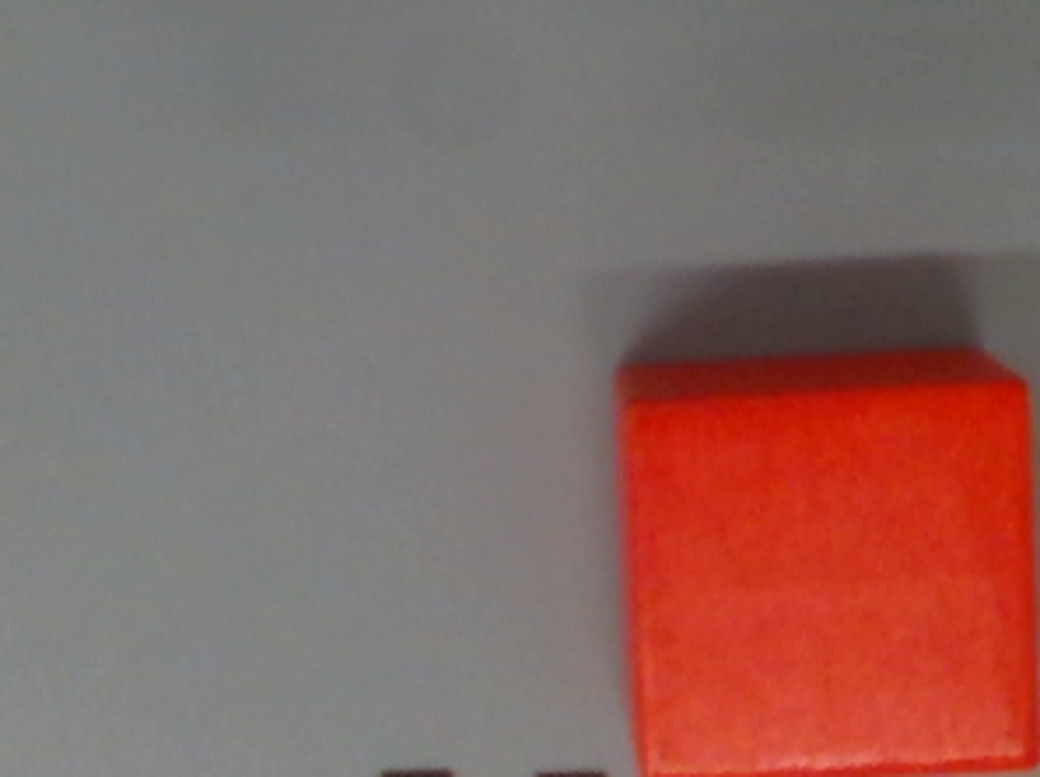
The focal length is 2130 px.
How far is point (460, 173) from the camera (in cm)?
25.7
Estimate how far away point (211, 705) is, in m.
0.258
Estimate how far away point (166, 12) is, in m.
0.255
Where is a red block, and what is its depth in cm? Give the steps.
Location: (831, 603)
Opposite edges: (820, 360), (841, 776)
Span in the image = √((841 - 820)² + (776 - 360)²) = 417 px
True span ≈ 4.6 cm
Distance from the camera = focal length · true span / span in the image = 2130 · 4.6 / 417 = 23.5 cm
